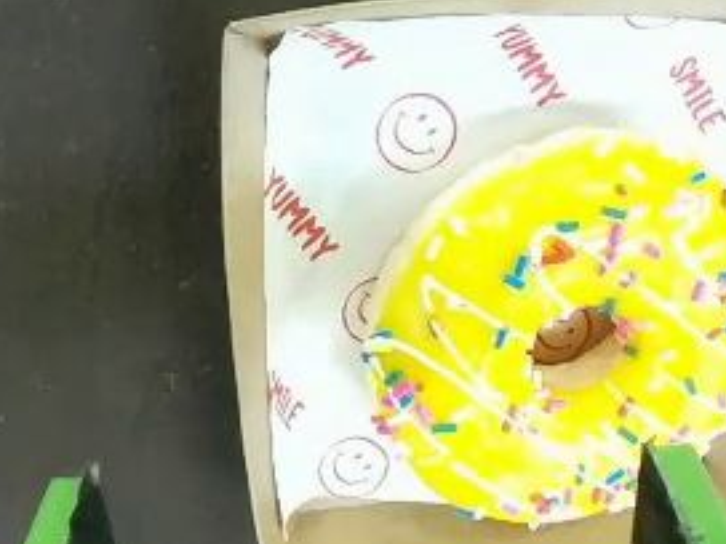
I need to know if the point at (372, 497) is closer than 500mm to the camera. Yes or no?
yes
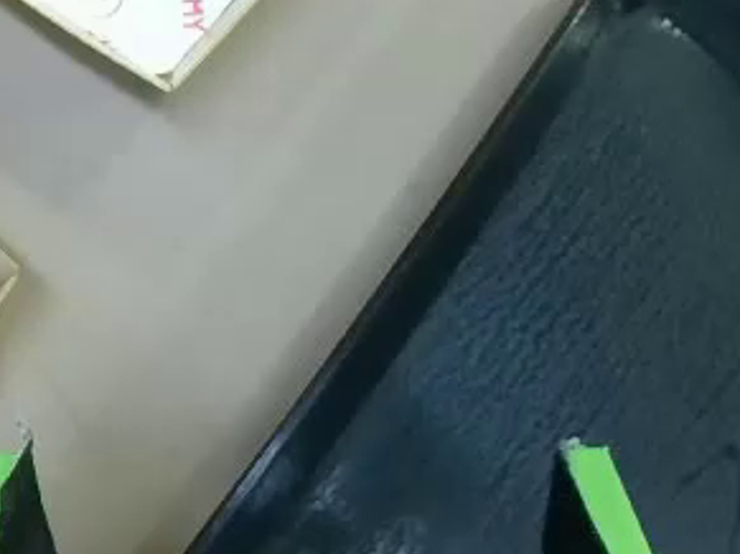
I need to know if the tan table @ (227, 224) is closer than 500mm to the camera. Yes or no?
yes
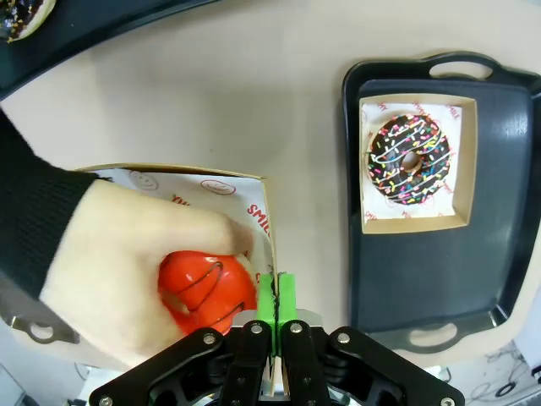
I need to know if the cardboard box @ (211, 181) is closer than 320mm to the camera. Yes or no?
yes
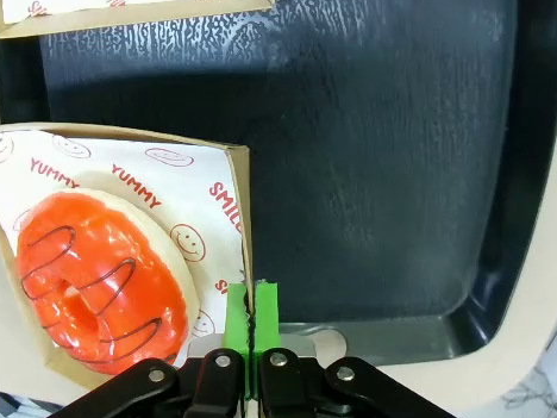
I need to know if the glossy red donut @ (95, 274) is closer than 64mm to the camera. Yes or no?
no
